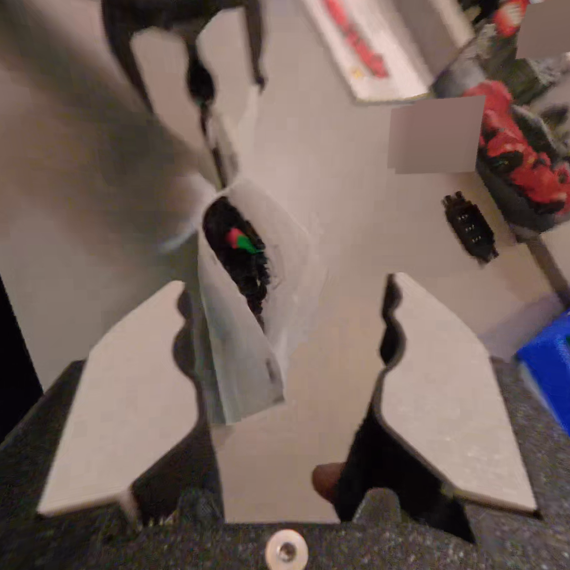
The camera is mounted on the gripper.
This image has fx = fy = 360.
[request] What's the depth to the spot at pixel (110, 227), in m?
[reply] 0.263 m.
[request] So is the spot at pixel (365, 166) further from the camera than 0.99 m, would you say? True or false?
[reply] False.
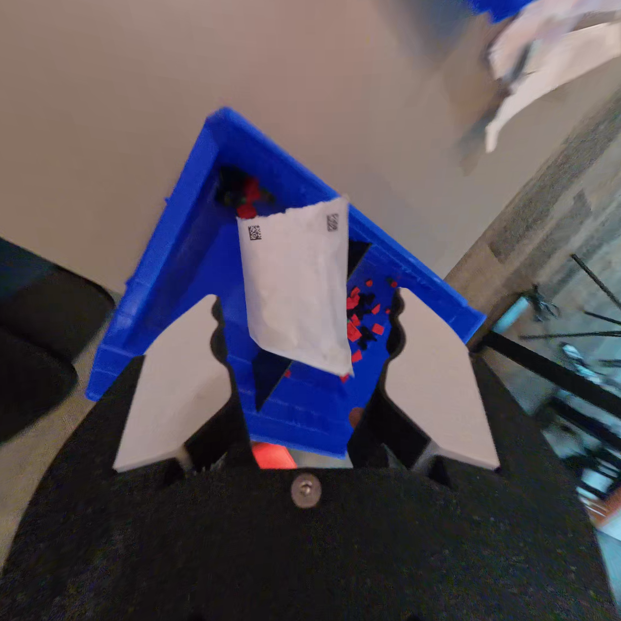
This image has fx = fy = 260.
[request] What's the depth to the spot at pixel (426, 352), in m?
[reply] 0.086 m.
[request] So is the spot at pixel (433, 16) further from the camera than 0.4 m, would you say? True or false?
[reply] False.
